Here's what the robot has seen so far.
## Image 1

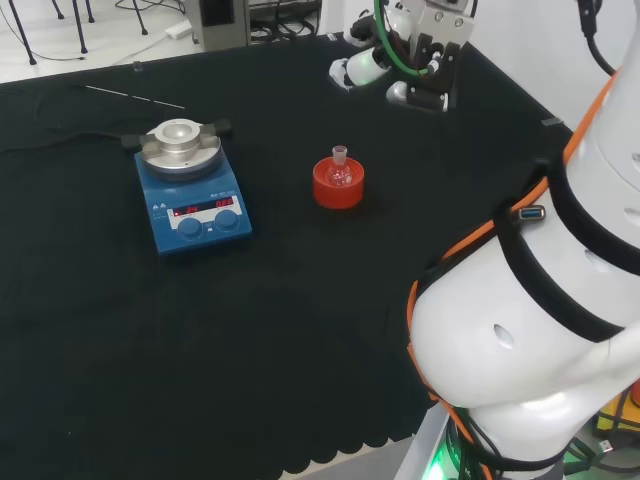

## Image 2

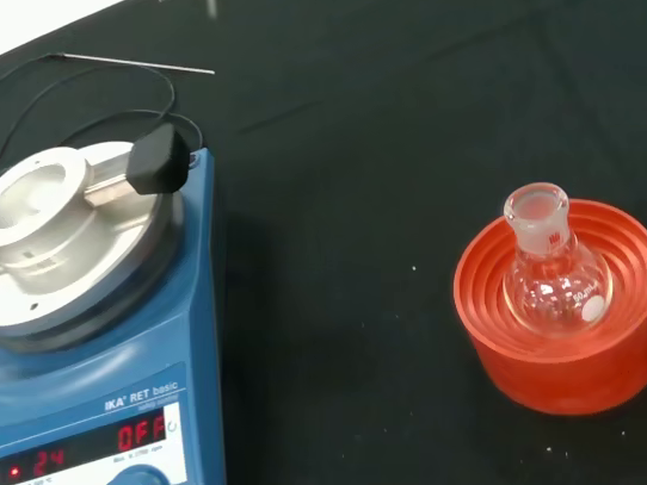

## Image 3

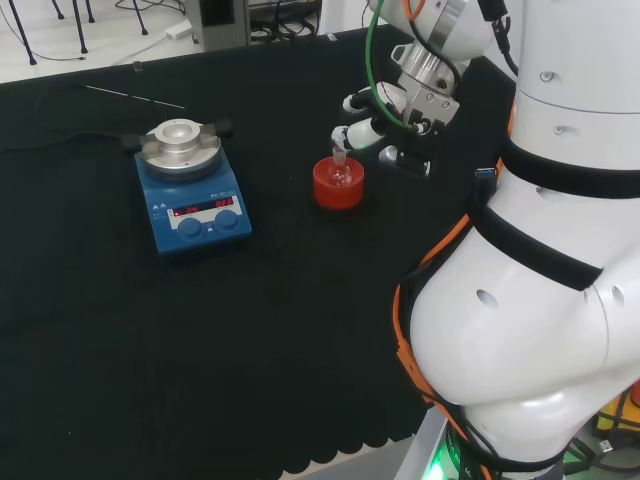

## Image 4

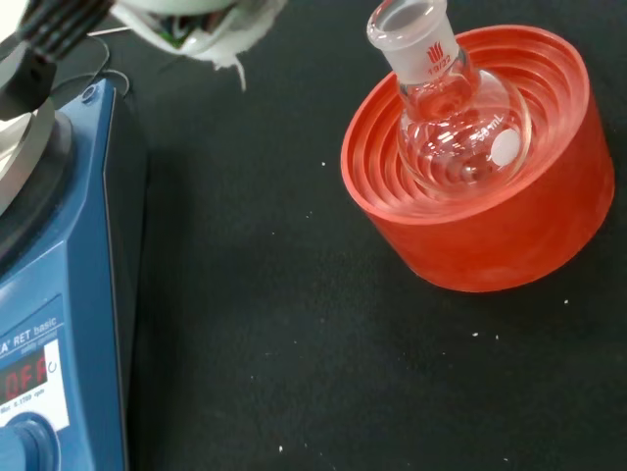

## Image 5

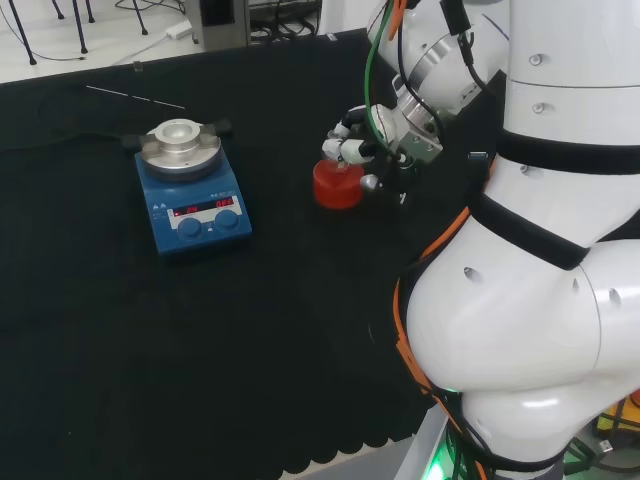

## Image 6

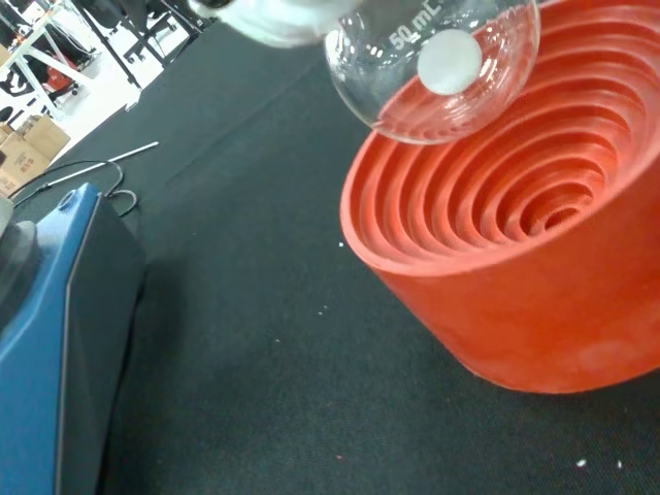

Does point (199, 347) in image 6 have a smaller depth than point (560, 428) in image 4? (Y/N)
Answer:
N
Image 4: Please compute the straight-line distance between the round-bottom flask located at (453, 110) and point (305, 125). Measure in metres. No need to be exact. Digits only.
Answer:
0.16
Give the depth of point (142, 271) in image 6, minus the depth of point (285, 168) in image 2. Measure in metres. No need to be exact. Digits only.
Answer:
-0.18
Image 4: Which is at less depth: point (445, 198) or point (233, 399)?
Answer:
point (445, 198)
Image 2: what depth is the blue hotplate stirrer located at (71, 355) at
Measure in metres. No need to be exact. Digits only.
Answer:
0.42
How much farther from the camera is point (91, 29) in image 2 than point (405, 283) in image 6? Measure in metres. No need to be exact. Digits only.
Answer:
0.72
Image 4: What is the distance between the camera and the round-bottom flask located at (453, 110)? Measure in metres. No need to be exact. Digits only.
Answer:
0.21
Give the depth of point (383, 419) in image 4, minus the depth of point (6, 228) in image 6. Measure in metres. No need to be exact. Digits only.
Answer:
-0.06
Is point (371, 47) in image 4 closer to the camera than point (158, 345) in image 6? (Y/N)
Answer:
N
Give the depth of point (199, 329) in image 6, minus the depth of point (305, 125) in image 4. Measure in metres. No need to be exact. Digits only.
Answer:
-0.07
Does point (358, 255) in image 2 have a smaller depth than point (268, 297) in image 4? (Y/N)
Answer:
N
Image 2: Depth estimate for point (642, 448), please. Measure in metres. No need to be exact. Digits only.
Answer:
0.32
